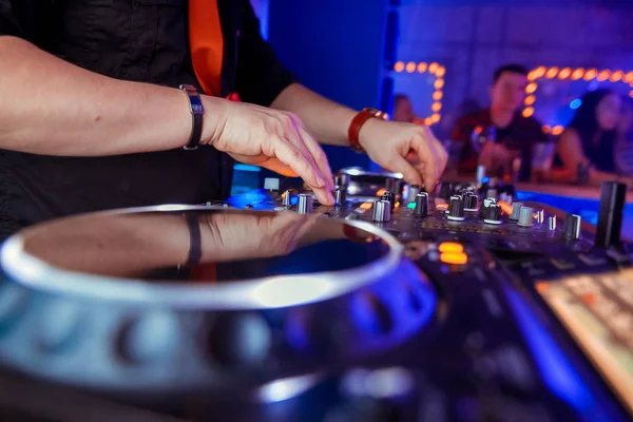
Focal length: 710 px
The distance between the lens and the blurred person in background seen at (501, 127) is 2.75m.
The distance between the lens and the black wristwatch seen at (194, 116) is 0.84m.
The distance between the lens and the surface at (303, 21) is 1.83m.
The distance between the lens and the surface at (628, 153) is 2.73m.
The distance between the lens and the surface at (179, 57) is 0.98m.
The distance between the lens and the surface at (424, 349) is 0.55m.
